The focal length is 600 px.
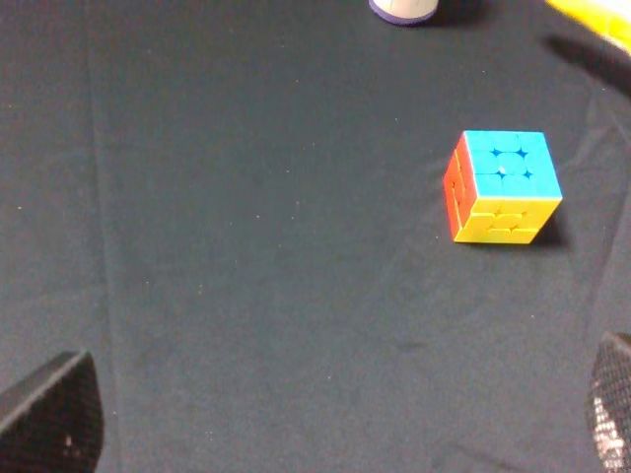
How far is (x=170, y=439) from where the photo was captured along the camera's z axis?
1.082ft

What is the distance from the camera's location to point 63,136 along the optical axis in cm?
43.1

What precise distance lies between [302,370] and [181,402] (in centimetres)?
7.1

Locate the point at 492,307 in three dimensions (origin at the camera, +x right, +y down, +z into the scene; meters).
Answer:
(0.113, 0.045, 0.395)

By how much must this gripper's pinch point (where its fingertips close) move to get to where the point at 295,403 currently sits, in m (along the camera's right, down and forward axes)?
(-0.018, 0.065, 0.224)

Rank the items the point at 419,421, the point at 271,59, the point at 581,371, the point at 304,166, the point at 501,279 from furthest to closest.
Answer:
the point at 271,59
the point at 304,166
the point at 501,279
the point at 581,371
the point at 419,421

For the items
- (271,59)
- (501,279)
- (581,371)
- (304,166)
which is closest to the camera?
(581,371)

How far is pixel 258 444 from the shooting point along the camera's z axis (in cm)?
33.4

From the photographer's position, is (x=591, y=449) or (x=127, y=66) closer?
(x=591, y=449)

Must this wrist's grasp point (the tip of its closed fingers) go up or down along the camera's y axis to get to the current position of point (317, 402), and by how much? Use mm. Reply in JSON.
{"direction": "down", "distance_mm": 65}

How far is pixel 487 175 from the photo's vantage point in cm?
38.3

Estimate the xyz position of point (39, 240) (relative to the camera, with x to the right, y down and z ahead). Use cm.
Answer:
(-17.9, 0.0, 38.5)

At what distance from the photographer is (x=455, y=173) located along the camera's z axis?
0.417 metres

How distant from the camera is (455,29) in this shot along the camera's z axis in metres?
0.540

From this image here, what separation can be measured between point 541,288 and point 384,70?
22.2 centimetres

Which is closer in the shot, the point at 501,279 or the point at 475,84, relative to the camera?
the point at 501,279

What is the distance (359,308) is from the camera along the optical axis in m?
0.384

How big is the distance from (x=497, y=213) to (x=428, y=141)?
0.102 metres

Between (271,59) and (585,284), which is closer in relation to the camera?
(585,284)

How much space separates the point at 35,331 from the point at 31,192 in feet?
0.335

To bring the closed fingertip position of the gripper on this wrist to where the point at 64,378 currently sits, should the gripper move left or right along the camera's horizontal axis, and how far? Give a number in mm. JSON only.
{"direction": "left", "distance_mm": 51}

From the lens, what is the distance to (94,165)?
1.379 feet

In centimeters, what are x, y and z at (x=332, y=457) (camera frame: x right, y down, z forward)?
(0.7, 12.1, 33.4)

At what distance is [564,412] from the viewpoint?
363 mm

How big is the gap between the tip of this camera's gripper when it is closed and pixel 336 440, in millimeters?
231

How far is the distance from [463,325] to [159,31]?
1.116 feet

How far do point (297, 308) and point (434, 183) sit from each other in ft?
0.481
